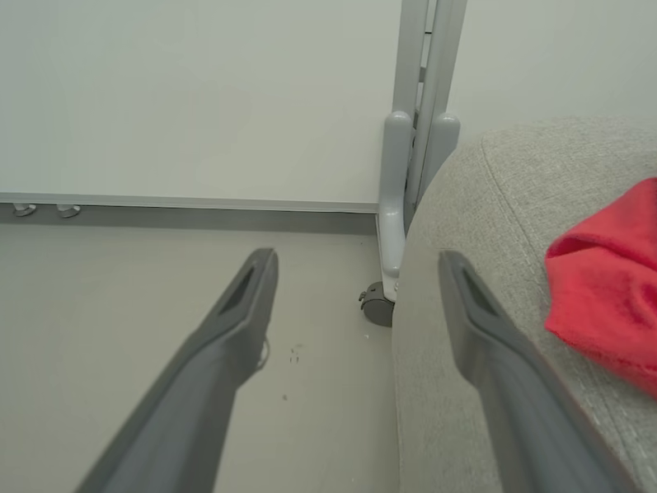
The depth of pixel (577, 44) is 19 in.
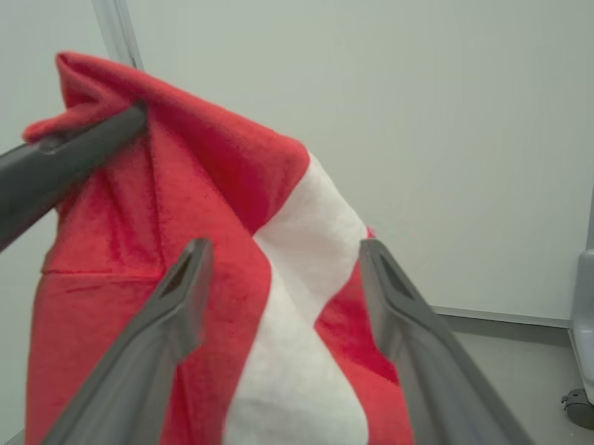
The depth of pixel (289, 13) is 29 in.
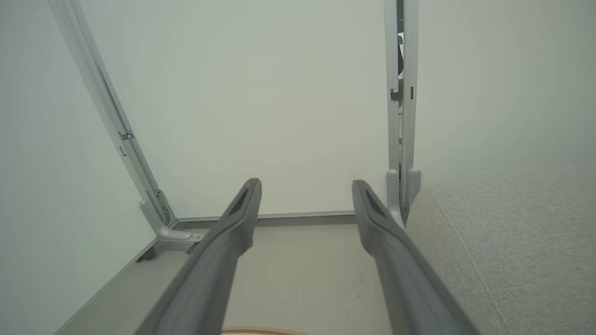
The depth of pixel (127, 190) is 32 in.
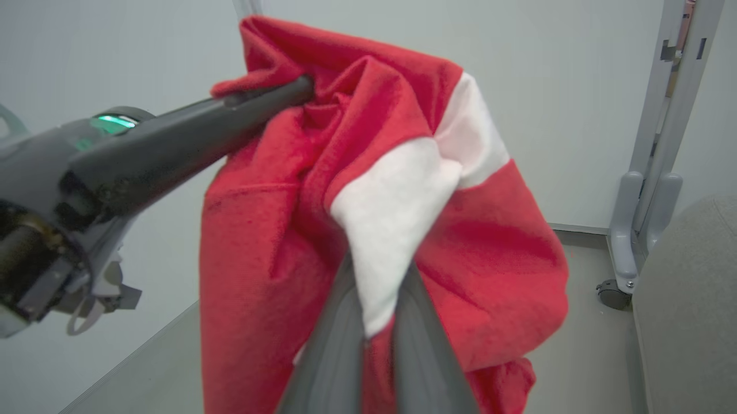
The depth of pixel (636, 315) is 17 in.
